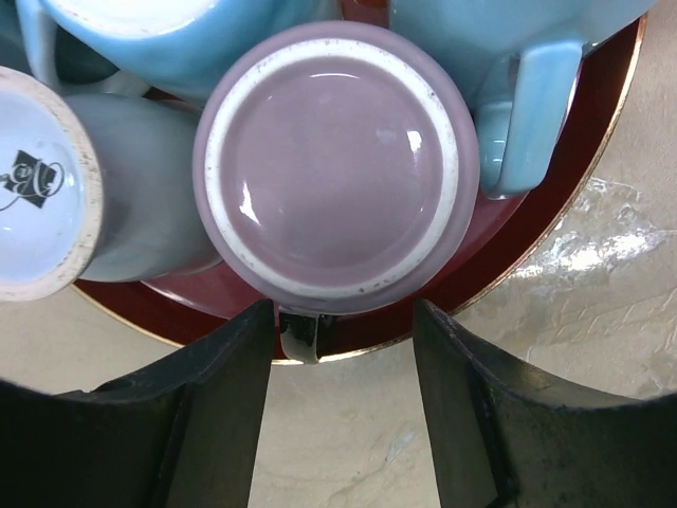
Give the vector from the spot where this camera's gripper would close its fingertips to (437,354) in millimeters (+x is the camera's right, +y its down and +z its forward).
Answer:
(26, 7, -38)

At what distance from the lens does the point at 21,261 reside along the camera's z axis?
0.122m

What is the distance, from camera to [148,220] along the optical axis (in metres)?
0.135

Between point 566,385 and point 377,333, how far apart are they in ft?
0.390

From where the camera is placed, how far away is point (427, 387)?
0.125 meters

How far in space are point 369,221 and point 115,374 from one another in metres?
0.199

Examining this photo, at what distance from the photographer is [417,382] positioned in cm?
21.5

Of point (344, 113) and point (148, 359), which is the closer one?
point (344, 113)

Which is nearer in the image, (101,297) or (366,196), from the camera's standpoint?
(366,196)

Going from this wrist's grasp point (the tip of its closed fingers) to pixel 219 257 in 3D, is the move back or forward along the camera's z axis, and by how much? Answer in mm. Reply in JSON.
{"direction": "forward", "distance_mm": 55}

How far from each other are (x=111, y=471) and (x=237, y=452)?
52mm

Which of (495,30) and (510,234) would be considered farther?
(510,234)

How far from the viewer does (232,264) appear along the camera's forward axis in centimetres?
12.0

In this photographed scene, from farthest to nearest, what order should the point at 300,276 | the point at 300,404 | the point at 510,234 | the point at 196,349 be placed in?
the point at 300,404
the point at 510,234
the point at 300,276
the point at 196,349

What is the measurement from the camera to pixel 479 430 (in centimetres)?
7.7

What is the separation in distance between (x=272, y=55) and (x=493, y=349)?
0.093m

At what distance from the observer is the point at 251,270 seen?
118mm

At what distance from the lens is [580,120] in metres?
0.174

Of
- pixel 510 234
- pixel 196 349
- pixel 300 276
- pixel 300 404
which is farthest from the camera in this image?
pixel 300 404

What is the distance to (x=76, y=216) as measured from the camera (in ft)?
0.384

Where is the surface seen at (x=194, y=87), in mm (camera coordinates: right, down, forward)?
(-49, -56, 133)

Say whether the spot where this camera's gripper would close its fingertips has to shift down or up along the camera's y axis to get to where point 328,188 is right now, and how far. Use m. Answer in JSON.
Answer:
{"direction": "up", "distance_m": 0.037}

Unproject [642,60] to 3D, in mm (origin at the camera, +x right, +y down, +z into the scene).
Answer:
(129, -87, 179)

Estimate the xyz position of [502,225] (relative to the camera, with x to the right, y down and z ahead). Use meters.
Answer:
(0.072, -0.016, 0.191)

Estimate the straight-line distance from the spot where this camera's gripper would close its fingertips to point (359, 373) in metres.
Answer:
0.080

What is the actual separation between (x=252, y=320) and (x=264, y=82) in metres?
0.066

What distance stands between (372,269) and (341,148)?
3.4 centimetres
